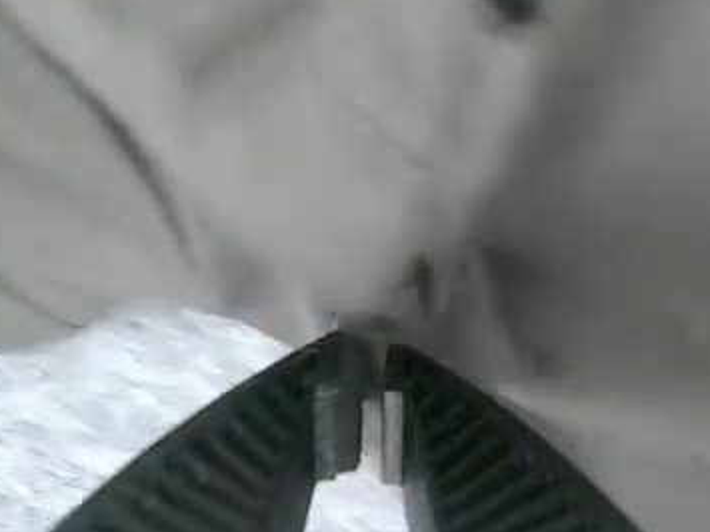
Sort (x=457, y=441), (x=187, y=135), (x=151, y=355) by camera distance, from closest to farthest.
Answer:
(x=457, y=441) → (x=187, y=135) → (x=151, y=355)

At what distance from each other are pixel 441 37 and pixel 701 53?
0.033 metres

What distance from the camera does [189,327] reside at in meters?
0.157

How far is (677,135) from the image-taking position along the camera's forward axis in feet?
0.379

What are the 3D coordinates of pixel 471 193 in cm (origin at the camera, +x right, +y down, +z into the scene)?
(1.7, -1.1, 12.9)

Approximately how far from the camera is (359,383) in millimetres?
128

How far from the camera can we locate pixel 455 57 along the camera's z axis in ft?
0.384

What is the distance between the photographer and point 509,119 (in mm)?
120

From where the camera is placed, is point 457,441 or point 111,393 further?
point 111,393

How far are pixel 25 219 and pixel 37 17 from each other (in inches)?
1.36

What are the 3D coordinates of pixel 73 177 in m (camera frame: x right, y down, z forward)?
(-0.043, -0.014, 0.141)

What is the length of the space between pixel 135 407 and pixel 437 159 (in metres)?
0.086

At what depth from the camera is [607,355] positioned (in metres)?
0.143

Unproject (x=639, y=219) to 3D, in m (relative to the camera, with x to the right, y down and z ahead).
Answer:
(0.041, -0.007, 0.126)

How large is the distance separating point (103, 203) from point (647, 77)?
8.3 centimetres

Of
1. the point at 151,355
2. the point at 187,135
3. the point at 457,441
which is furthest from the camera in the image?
the point at 151,355

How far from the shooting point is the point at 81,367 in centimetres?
17.5

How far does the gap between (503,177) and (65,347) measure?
9.1 cm

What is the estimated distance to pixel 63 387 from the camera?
180mm

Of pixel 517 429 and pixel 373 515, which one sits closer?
pixel 517 429

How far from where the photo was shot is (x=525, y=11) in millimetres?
110

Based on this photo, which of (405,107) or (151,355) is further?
(151,355)

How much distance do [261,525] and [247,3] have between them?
66 mm
